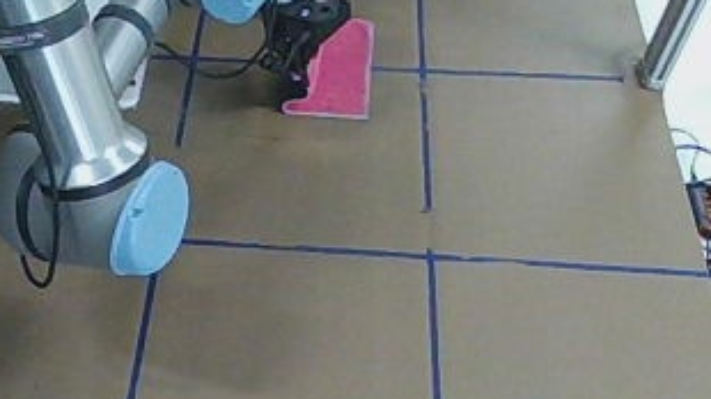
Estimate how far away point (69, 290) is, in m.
1.198
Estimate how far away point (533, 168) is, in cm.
133.6
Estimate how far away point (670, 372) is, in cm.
112.3
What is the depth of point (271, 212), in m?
1.280
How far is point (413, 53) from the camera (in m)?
1.491
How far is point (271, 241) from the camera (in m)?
1.248
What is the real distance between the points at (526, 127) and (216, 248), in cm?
56.0
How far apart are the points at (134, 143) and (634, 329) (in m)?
0.748
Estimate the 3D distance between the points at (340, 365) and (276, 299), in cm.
13.4
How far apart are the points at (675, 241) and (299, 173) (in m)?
0.570
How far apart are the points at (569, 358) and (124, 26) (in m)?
0.724
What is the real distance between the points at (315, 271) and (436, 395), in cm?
24.9
